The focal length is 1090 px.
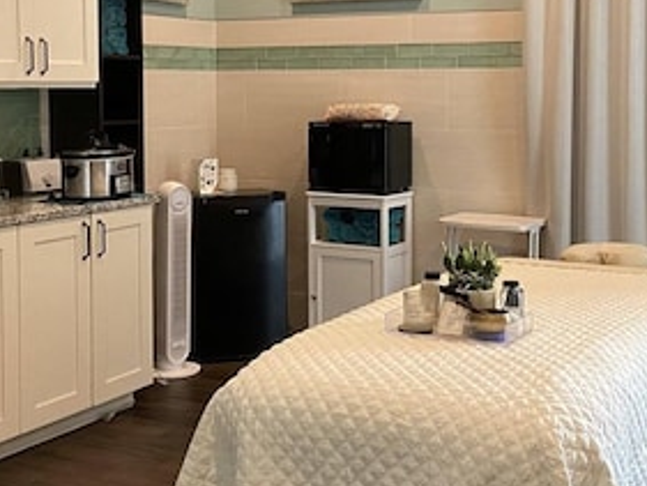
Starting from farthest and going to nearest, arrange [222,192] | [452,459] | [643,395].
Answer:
[222,192] → [643,395] → [452,459]

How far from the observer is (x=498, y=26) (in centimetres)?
505

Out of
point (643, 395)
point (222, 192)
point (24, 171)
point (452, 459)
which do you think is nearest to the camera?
point (452, 459)

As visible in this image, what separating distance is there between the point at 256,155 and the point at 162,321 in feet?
3.88

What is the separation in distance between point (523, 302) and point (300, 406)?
83cm

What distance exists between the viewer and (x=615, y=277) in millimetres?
3487

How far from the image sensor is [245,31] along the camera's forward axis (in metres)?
5.71

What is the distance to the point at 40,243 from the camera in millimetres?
3952

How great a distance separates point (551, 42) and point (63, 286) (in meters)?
2.35

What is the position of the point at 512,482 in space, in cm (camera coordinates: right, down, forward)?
(35, 45, 208)

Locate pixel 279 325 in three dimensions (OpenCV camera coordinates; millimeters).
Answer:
(-212, 399, 5331)

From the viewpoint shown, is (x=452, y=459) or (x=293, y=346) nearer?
(x=452, y=459)

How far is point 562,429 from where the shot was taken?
2133mm

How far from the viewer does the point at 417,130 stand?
17.4 feet

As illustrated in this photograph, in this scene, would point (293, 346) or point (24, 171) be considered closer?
point (293, 346)

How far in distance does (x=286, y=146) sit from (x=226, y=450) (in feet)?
11.3

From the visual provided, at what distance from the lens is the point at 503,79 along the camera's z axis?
507cm

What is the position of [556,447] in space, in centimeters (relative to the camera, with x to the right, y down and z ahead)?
(44, 38, 208)

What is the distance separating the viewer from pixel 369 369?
2.43 m

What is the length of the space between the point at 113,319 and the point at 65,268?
366 millimetres

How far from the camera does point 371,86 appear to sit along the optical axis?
5403mm

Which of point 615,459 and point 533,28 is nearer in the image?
point 615,459

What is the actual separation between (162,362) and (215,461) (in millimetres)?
2702
